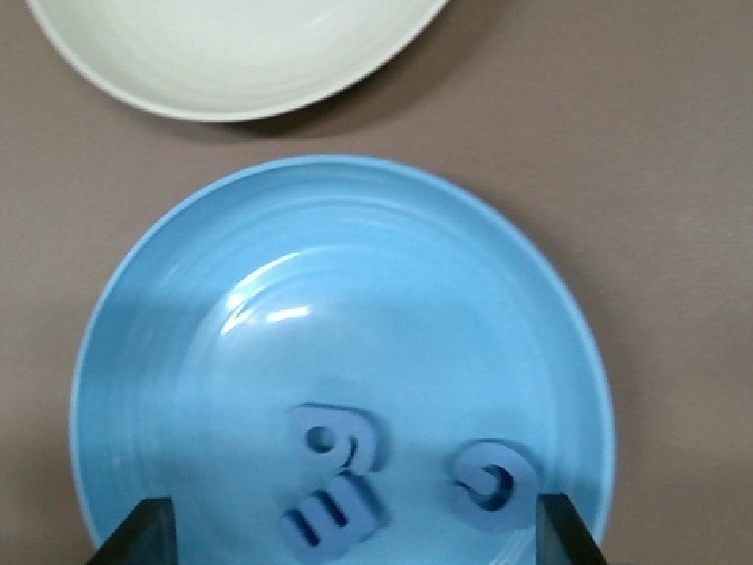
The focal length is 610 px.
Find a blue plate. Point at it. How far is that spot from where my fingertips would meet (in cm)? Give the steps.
Where the fingertips would meet: at (356, 504), depth ≈ 16.4 cm
Blue plate: at (336, 279), depth ≈ 23.8 cm
Ahead = object depth - fingertip depth = 23.8 - 16.4 = 7.4 cm
Right of the fingertips ≈ -1.3 cm
Down from the fingertips ≈ -6.0 cm
Distance = √(ahead² + right² + down²) = √(7.4² + (-1.3)² + (-6.0)²) = 9.6 cm
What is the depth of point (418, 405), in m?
0.229
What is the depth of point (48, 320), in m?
0.270
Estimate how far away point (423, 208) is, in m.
0.217
